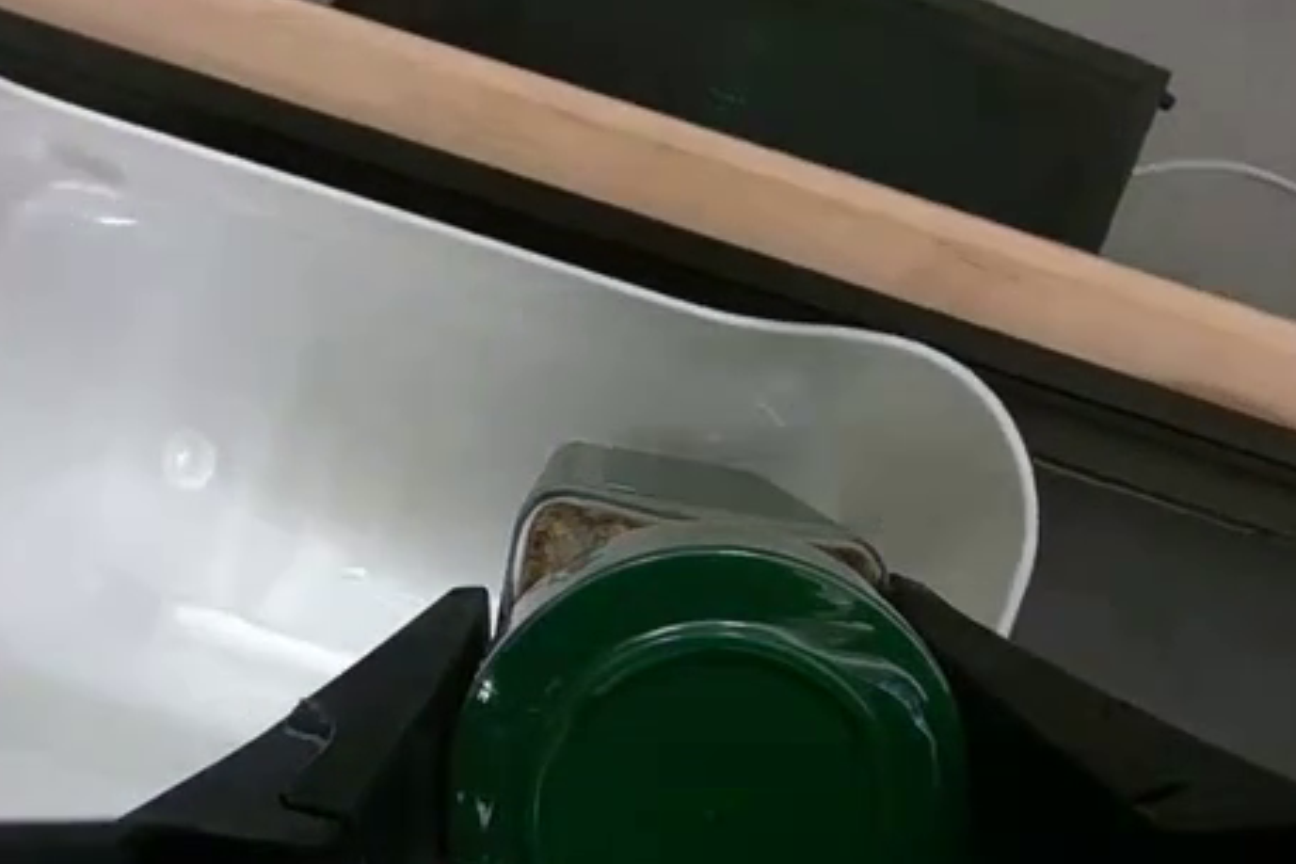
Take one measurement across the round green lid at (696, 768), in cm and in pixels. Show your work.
True size ≈ 4.3 cm
Endpoints: (453, 768), (961, 768)
Size in pixels = 961 − 453 = 508 px
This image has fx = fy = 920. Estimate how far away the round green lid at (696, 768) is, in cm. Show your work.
Distance from the camera = focal length × true size / size in pixels = 920 × 4.3 / 508 = 7.8 cm
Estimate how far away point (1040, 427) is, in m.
0.18
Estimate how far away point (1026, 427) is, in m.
0.18
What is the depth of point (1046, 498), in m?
0.20
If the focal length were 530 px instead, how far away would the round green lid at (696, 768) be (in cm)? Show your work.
Distance from the camera = focal length × true size / size in pixels = 530 × 4.3 / 508 = 4.5 cm
